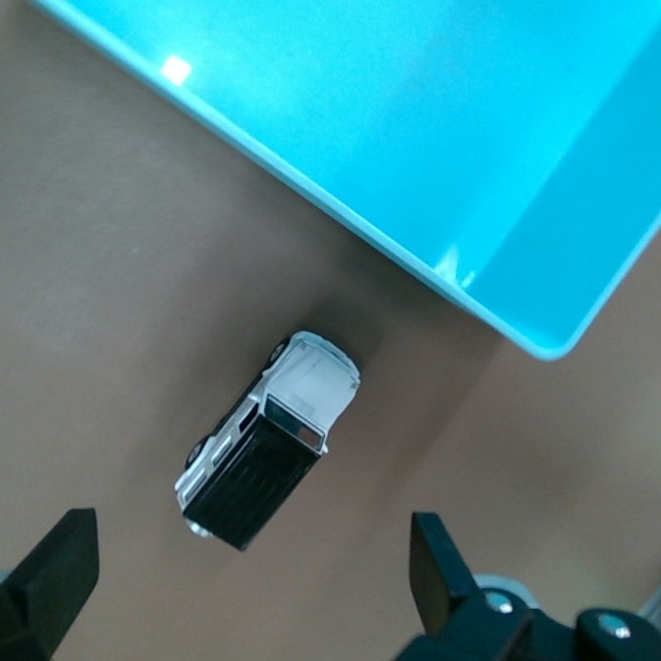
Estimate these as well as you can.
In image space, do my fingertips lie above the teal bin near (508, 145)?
No
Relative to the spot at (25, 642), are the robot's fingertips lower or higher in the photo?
Higher
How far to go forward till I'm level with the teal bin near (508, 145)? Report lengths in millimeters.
173 millimeters
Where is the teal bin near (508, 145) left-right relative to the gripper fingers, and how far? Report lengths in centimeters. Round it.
Right: 14 centimeters
